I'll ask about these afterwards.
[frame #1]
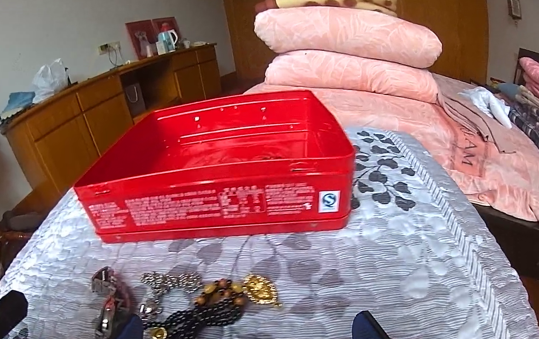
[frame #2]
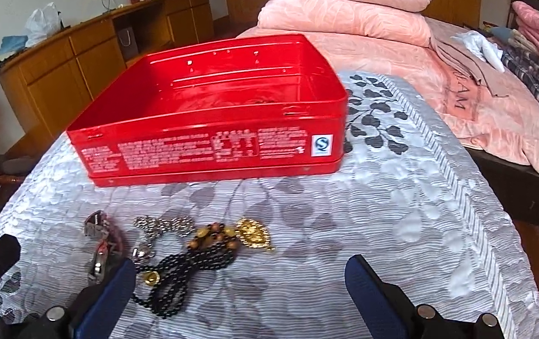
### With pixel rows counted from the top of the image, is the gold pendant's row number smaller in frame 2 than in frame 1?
Yes

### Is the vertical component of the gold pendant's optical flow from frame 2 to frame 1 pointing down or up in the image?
Down

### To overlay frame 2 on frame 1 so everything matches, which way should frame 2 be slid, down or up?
Down

